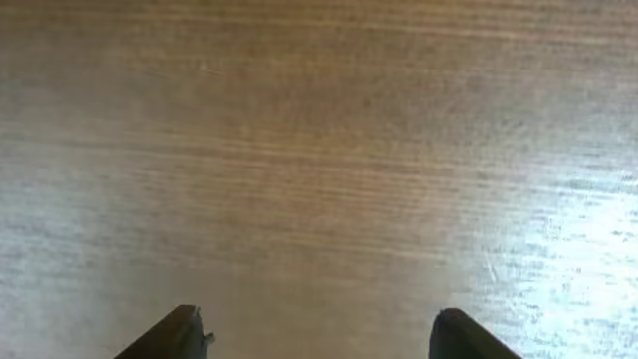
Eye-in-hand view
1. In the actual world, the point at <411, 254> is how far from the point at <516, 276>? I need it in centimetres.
4 cm.
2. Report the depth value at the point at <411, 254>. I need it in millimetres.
178 mm.
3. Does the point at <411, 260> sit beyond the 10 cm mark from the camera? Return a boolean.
True
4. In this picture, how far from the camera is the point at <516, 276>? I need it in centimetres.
18 cm.
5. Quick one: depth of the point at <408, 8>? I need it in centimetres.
14 cm.
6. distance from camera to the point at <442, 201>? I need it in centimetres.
17 cm.
